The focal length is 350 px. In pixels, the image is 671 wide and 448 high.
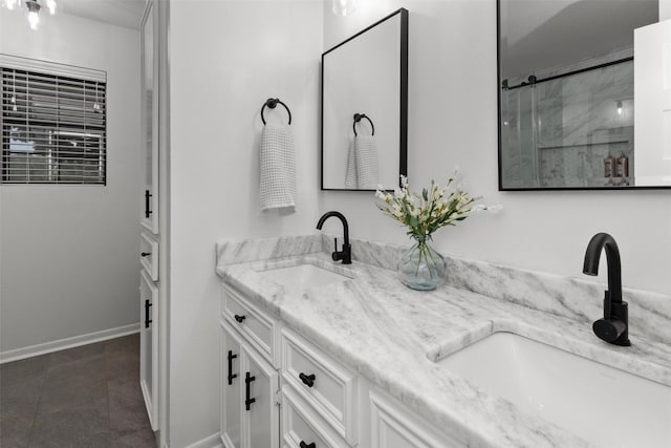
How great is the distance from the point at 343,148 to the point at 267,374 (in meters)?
1.07

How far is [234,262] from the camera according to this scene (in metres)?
1.61

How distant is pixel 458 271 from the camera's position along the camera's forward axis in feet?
4.05

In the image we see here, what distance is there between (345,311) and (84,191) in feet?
9.06

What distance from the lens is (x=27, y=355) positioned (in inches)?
104

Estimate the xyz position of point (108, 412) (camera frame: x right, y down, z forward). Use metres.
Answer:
(-1.27, 1.05, 1.98)

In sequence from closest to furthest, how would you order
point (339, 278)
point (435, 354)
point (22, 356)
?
point (435, 354) → point (339, 278) → point (22, 356)

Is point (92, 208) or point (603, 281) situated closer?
point (603, 281)

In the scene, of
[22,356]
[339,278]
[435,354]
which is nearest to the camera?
[435,354]

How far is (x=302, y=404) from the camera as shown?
965 mm

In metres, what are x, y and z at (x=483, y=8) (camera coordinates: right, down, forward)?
(0.49, -0.71, 1.17)

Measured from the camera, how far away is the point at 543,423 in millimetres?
526

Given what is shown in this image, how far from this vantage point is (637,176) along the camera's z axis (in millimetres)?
839

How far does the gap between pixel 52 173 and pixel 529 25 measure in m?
3.21

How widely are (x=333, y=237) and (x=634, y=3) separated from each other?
1362 millimetres

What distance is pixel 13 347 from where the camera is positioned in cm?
260

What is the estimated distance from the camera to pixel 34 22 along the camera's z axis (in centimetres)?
197

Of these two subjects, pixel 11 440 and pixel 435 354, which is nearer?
pixel 435 354

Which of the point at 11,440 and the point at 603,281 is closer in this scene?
the point at 603,281

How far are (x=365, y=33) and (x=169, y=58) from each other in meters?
0.85

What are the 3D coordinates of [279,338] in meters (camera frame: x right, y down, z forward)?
(-0.17, 0.35, 1.09)

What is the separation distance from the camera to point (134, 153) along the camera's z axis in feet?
9.80

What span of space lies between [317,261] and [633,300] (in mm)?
1173
